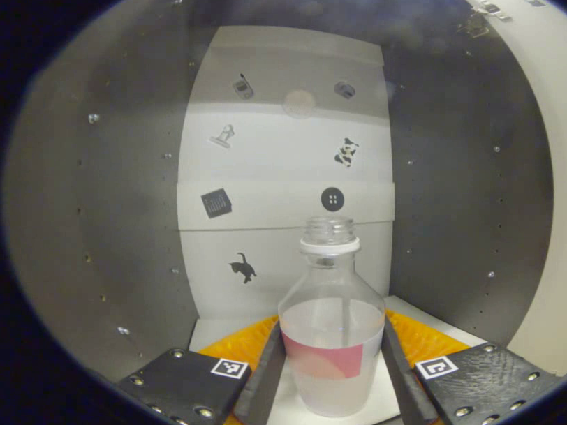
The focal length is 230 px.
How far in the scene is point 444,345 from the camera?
0.227 feet

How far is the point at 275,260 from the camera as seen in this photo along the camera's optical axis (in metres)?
0.35

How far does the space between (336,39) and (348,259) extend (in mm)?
488

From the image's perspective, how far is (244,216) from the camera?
33.3cm

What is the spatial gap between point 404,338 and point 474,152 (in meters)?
0.25

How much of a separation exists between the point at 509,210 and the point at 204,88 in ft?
1.56

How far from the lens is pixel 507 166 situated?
0.455 feet

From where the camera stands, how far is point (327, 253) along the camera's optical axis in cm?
10.0

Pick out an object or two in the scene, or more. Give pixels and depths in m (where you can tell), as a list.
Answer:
- capless bottle [332,338]: 0.091 m
- cabinet [117,177]

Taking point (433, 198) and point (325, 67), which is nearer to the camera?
point (433, 198)

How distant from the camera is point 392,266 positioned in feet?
1.21

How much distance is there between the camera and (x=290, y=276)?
0.35 m

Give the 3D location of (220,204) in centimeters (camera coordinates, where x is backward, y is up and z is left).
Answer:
(-32.7, 1.2, 9.6)

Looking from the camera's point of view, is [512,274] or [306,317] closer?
[306,317]

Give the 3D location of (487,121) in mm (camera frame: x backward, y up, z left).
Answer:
(-153, 120, -226)

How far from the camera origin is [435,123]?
0.24 m

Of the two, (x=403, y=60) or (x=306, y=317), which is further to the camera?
(x=403, y=60)

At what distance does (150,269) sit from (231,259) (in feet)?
0.50
